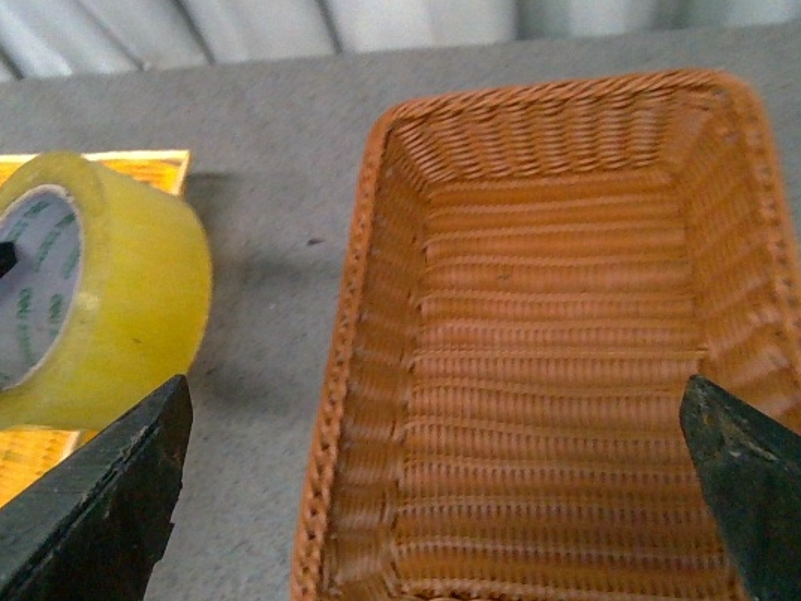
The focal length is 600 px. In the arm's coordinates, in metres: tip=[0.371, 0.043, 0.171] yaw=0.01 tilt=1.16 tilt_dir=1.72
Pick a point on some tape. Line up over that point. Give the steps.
Tape: at (120, 297)
Spot straight below the gripper: (532, 581)
Gap right in the image ≈ -0.124 m
Gap up in the image ≈ 0.073 m
Image right, in the arm's axes = (cos(yaw), sin(yaw)) = (cos(0.01), sin(0.01)) = (1.000, 0.010)
Image up, in the arm's axes = (-sin(yaw), cos(yaw)) = (-0.010, 1.000)
Move = gap right × image right + gap up × image up = -0.124 × (1.000, 0.010) + 0.073 × (-0.010, 1.000) = (-0.125, 0.072) m
New position = tip + move = (0.371, 0.043) + (-0.125, 0.072) = (0.246, 0.115) m
Distance to move = √((-0.125)² + 0.072²) = 0.144 m
Lined up already (within 0.02 m)? 0.144 ≥ 0.02, so no
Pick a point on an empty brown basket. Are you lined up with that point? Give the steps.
Empty brown basket: at (571, 339)
Spot straight below the gripper: (532, 581)
Gap right in the image ≈ 0.040 m
Gap up in the image ≈ 0.130 m
Image right, in the arm's axes = (cos(yaw), sin(yaw)) = (cos(0.01), sin(0.01)) = (1.000, 0.010)
Image up, in the arm's axes = (-sin(yaw), cos(yaw)) = (-0.010, 1.000)
Move = gap right × image right + gap up × image up = 0.040 × (1.000, 0.010) + 0.130 × (-0.010, 1.000) = (0.039, 0.130) m
New position = tip + move = (0.371, 0.043) + (0.039, 0.130) = (0.410, 0.173) m
Distance to move = √(0.039² + 0.130²) = 0.136 m
Lined up (within 0.02 m)? 0.136 ≥ 0.02, so no
